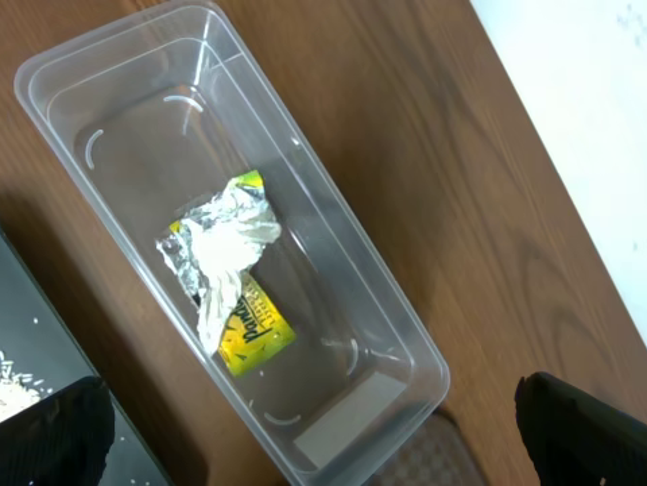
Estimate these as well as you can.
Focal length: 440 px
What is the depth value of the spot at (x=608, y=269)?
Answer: Estimated at 53 cm.
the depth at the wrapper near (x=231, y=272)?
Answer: The depth is 31 cm.
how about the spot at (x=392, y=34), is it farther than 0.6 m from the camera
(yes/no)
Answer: No.
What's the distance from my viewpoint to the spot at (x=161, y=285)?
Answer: Somewhere near 33 cm.
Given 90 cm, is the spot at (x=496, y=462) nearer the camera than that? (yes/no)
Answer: Yes.
